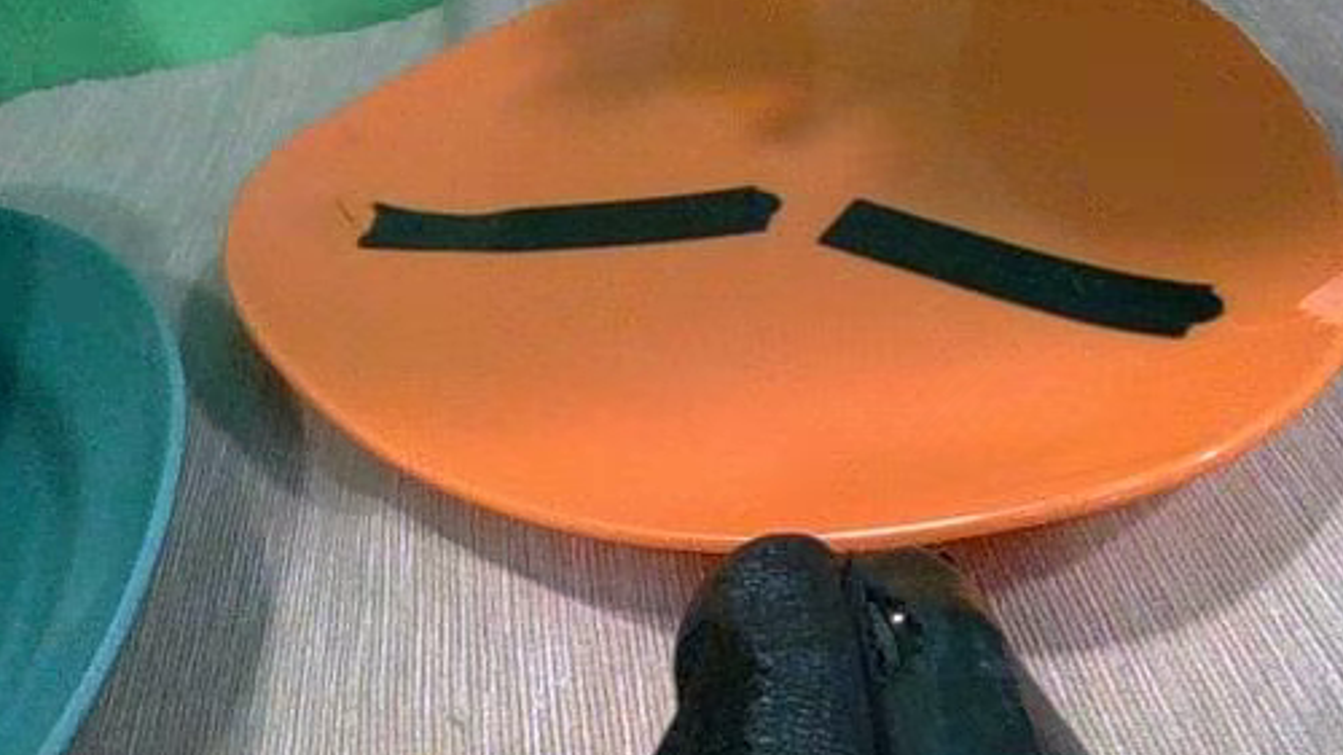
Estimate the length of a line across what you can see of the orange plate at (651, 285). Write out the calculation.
Physical size ~ 20.8 cm
Endpoints: (284, 372), (1317, 129)
Size in the image = sqrt((1317 - 284)**2 + (372 - 129)**2) = 1061 px
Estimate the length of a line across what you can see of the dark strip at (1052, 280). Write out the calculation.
Physical size ~ 7.7 cm
Endpoints: (833, 226), (1209, 319)
Size in the image = sqrt((1209 - 833)**2 + (319 - 226)**2) = 387 px
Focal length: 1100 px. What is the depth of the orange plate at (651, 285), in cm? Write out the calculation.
Distance from the camera = focal length * physical size / size in the image = 1100 * 20.8 / 1061 = 21.6 cm
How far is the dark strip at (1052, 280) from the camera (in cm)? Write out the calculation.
Distance from the camera = focal length * physical size / size in the image = 1100 * 7.7 / 387 = 21.9 cm
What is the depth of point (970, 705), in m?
0.068
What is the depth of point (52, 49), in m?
0.318
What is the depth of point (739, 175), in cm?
24.5
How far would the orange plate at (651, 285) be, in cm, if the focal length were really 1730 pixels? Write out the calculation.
Distance from the camera = focal length * physical size / size in the image = 1730 * 20.8 / 1061 = 33.9 cm
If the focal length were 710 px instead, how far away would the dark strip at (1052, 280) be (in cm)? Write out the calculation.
Distance from the camera = focal length * physical size / size in the image = 710 * 7.7 / 387 = 14.1 cm
